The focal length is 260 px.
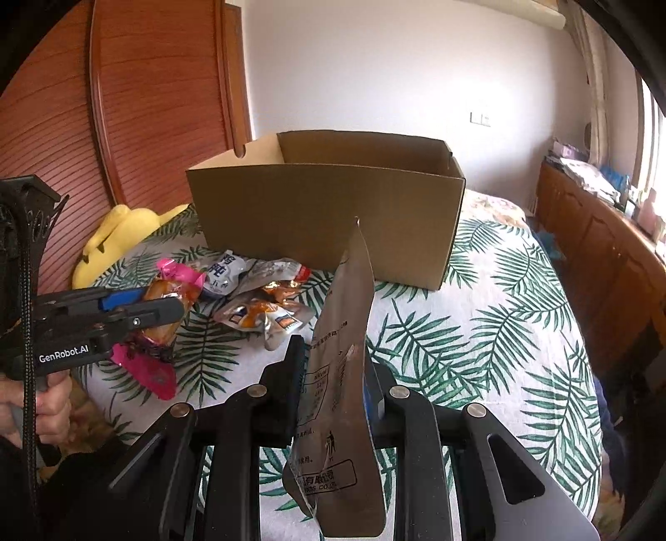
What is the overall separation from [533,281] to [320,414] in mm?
321

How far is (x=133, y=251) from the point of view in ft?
1.164

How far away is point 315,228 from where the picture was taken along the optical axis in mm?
250

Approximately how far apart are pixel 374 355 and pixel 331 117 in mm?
2057

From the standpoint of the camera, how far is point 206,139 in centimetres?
98.0

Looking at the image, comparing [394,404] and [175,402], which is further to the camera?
[175,402]

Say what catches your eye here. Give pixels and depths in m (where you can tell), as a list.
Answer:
- wooden headboard [158,104]: 0.665 m
- bedspread [478,333]: 0.203 m
- yellow plush toy [120,233]: 0.556 m
- flat silver pouch [341,374]: 0.077 m
- wooden cabinet [603,249]

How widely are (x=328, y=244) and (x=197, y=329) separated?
156mm

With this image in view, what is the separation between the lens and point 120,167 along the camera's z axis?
61.8 cm

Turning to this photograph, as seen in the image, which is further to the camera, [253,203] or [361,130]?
[361,130]

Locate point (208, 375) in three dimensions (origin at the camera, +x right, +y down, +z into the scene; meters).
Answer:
(-0.098, 0.082, 0.185)

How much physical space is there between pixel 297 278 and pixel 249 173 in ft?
0.374

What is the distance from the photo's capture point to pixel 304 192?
0.226m

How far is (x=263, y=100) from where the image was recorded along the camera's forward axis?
180.7cm

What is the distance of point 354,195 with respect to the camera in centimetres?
21.3

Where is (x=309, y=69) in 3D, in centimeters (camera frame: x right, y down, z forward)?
(-13.0, -162.9, 153.5)

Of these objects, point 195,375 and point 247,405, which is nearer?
point 247,405

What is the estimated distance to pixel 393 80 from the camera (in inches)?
56.23
